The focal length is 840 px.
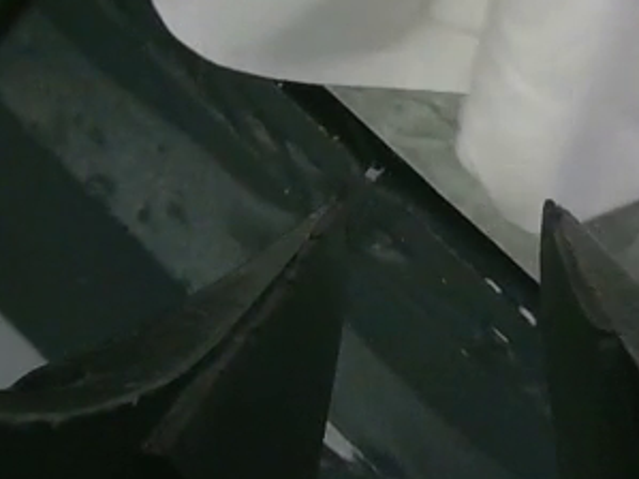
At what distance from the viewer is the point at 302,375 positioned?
0.118 m

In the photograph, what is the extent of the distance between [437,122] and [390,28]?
0.085 ft

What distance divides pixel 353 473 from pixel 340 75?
106 mm

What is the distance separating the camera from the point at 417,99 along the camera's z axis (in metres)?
0.202

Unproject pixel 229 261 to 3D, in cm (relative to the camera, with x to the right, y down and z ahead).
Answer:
(-2.3, 0.5, 23.6)

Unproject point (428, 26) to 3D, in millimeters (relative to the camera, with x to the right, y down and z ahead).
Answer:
(25, -49, 191)

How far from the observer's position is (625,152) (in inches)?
6.56

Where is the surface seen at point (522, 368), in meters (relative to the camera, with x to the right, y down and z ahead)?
(0.050, 0.032, 0.208)

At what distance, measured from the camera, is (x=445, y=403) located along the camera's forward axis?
8.60 inches

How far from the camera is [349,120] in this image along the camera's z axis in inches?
8.35

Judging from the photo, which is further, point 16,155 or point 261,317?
point 16,155

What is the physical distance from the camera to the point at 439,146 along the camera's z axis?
203 millimetres

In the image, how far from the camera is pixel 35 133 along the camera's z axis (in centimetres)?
25.4

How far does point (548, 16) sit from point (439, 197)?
75mm

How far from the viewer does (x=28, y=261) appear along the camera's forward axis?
0.879ft

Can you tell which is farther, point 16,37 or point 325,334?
point 16,37

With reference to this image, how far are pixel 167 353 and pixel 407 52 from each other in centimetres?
12.6

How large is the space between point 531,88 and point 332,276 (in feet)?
0.164

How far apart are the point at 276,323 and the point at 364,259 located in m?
0.116

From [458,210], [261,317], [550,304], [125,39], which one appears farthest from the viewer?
[125,39]

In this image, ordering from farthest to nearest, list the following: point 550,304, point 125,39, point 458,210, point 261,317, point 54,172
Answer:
point 54,172 → point 125,39 → point 458,210 → point 550,304 → point 261,317

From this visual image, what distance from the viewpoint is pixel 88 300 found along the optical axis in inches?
10.29
